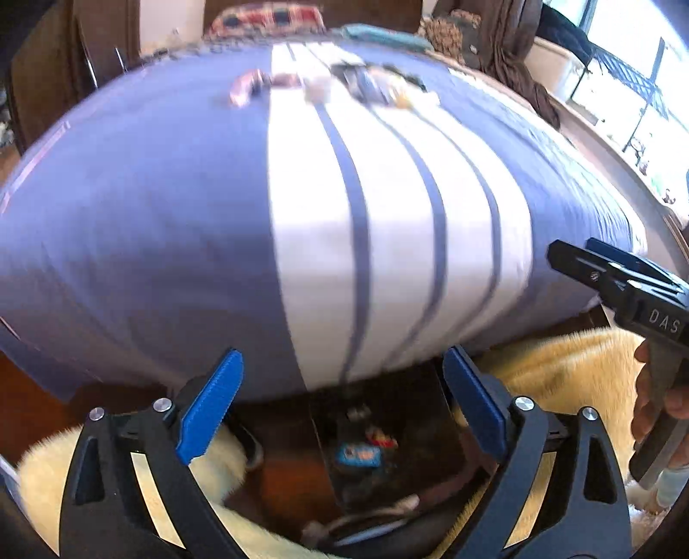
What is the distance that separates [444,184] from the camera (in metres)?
0.16

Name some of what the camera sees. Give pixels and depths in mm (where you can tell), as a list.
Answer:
- cream fluffy rug (556, 366): 283 mm
- blue wrapper (360, 455)

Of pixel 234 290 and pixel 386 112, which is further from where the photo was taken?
pixel 386 112

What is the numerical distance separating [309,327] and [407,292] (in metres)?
0.07

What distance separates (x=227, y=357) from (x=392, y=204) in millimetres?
120

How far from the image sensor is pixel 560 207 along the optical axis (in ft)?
0.65

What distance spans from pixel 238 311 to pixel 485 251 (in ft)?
0.56

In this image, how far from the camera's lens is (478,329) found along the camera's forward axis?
10.00 inches

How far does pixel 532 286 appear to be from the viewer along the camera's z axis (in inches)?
8.06

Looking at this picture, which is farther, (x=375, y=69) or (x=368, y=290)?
(x=375, y=69)

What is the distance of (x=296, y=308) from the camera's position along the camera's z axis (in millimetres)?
157

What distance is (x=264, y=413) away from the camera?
0.47m

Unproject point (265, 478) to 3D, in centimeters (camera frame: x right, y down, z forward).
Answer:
(-16.0, 40.0, 39.5)

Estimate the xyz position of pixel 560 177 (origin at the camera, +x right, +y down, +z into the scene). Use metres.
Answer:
(0.266, -0.123, 0.229)

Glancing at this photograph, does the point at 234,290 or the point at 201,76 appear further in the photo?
the point at 201,76

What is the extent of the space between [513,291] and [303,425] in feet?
1.49

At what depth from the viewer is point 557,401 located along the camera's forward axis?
0.23 meters

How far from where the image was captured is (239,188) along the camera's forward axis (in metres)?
0.14
